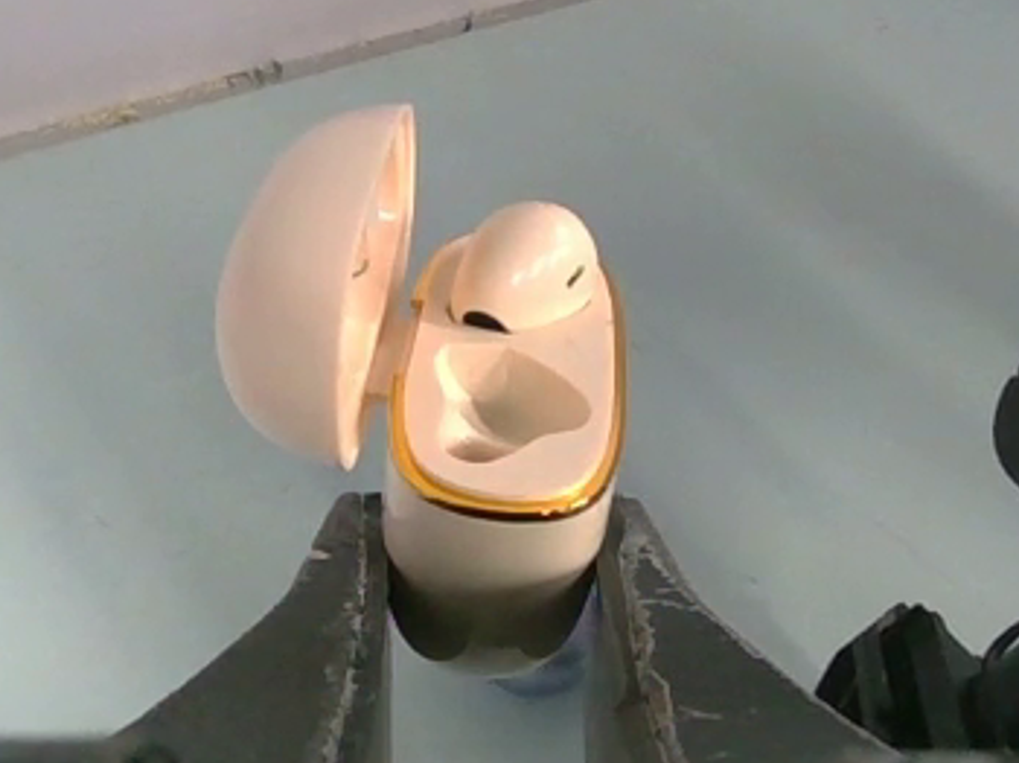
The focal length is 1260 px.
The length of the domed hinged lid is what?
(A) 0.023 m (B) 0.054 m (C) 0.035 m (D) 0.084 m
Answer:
(C)
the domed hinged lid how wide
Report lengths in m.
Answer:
0.017 m
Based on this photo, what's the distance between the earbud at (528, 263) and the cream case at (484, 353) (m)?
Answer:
0.011 m
